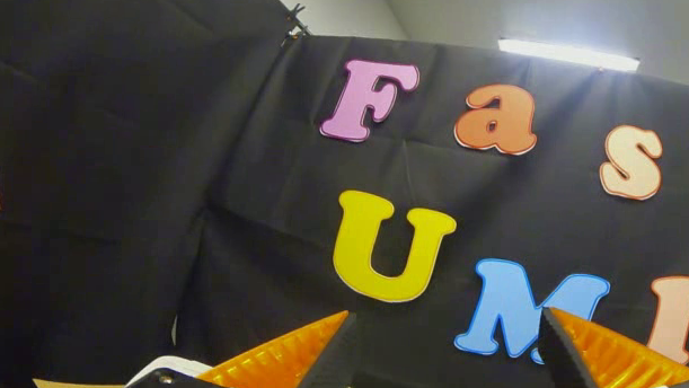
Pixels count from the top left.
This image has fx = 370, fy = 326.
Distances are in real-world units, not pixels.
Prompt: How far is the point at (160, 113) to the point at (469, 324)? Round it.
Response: 108 cm

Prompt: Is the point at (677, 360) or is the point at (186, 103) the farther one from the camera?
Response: the point at (186, 103)

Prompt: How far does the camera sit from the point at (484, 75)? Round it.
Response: 102 cm

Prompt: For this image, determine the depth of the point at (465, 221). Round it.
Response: 92 cm

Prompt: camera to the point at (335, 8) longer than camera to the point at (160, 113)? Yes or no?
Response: yes

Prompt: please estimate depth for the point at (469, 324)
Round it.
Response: 86 cm

